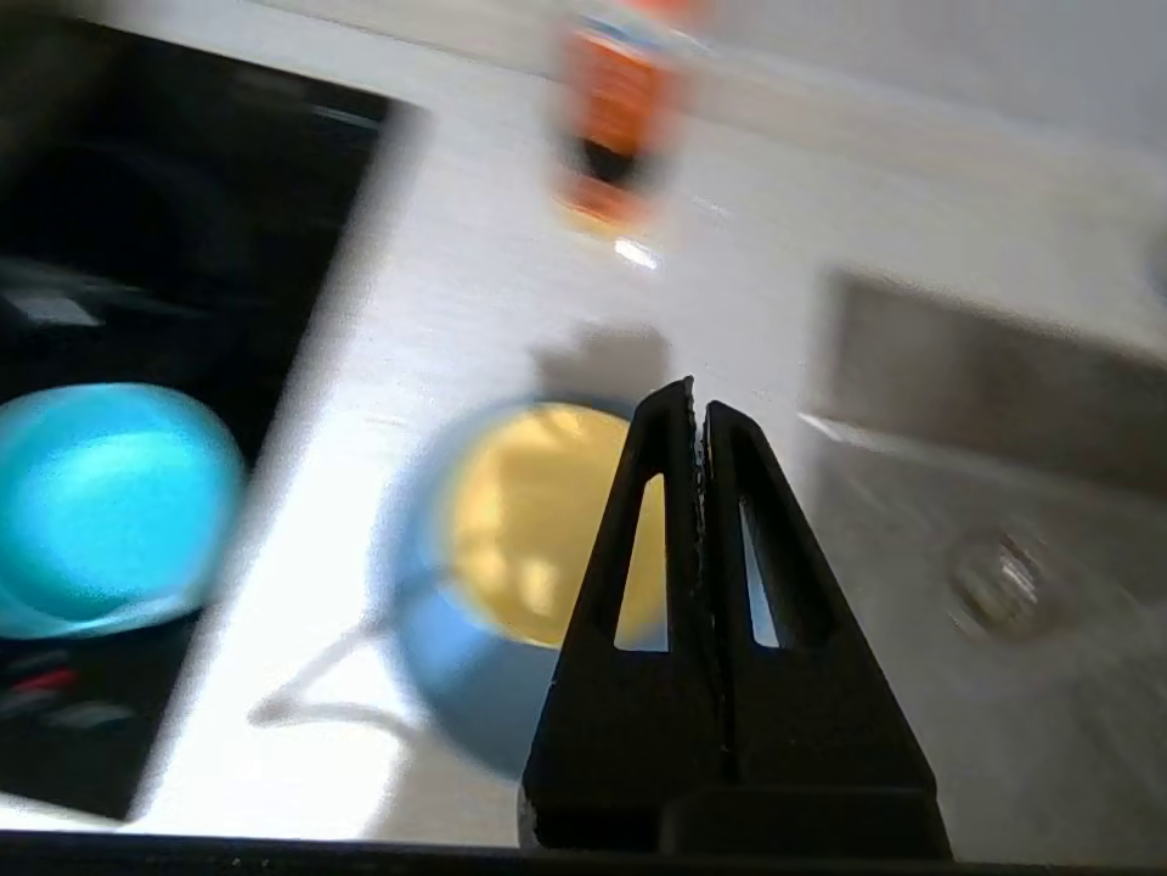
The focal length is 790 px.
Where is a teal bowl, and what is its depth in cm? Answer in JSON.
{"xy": [79, 494], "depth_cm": 39.7}
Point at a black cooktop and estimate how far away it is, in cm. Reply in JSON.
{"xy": [139, 265], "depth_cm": 44.5}
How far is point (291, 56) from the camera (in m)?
0.501
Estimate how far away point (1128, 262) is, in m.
0.546
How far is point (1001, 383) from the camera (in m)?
0.504
